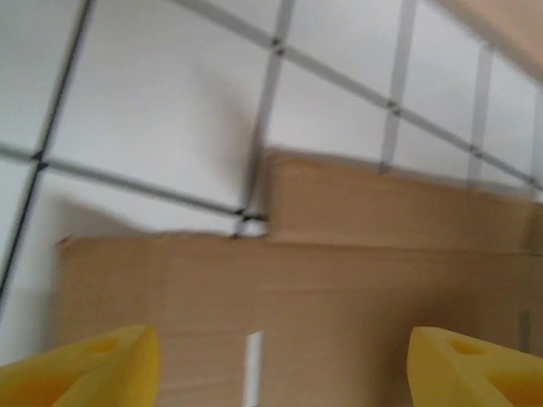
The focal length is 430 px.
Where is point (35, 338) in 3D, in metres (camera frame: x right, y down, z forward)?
(-0.097, 0.056, 0.177)

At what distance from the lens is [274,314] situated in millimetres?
239

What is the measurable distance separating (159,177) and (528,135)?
35.5 centimetres

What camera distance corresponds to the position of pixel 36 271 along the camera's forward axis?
0.178 m

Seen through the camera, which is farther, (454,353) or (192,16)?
(192,16)

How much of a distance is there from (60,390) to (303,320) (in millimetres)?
188

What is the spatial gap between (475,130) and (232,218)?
0.775 ft

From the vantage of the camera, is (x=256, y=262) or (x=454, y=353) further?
(x=256, y=262)

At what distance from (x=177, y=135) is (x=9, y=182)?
2.98 inches

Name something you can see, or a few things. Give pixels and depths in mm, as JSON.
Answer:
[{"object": "cardboard", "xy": [365, 297], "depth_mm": 276}]

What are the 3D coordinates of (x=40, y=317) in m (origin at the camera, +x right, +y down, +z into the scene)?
(-0.096, 0.047, 0.178)

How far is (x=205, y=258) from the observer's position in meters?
0.218

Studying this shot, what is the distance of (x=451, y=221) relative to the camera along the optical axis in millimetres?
327

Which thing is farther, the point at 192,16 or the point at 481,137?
the point at 481,137

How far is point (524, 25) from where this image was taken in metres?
0.378

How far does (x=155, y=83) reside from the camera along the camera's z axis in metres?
0.207

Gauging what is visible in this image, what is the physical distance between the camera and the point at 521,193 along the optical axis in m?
0.385

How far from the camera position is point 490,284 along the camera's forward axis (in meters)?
0.352
